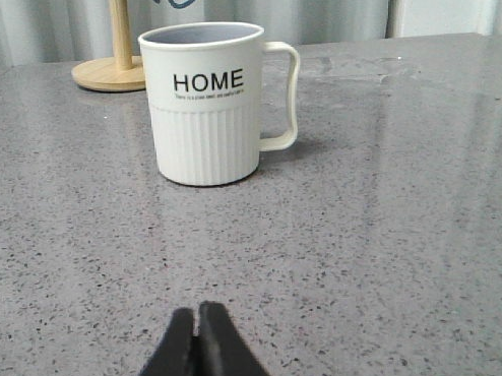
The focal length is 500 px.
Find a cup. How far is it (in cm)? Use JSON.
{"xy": [202, 66], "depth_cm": 30.2}
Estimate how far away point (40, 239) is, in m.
0.297
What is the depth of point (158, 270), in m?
0.262
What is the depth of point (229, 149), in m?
0.333
